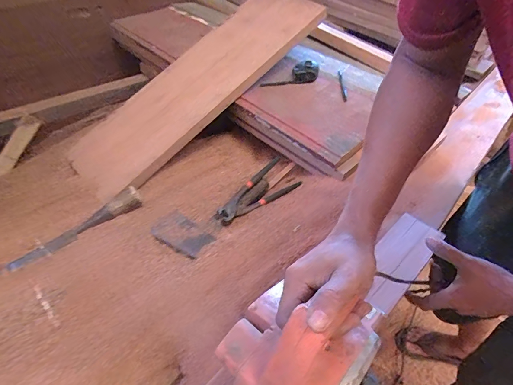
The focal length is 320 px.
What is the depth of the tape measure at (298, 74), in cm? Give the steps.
Opposite edges: (260, 85), (315, 80)
Actual size ≈ 14.0 cm
Apparent size = sqrt((315 - 260)^2 + (85 - 80)^2) = 55 px
Distance = focal length * actual size / apparent size = 320 * 14.0 / 55 = 81.5 cm
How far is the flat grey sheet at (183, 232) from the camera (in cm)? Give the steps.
Opposite edges: (157, 220), (202, 249)
Actual size ≈ 9.1 cm
Apparent size = sqrt((202 - 157)^2 + (249 - 220)^2) = 54 px
Distance = focal length * actual size / apparent size = 320 * 9.1 / 54 = 53.9 cm
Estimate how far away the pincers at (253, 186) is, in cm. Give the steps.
Opposite edges: (215, 214), (279, 160)
Actual size ≈ 16.6 cm
Apparent size = sqrt((279 - 215)^2 + (214 - 160)^2) = 84 px
Distance = focal length * actual size / apparent size = 320 * 16.6 / 84 = 63.2 cm
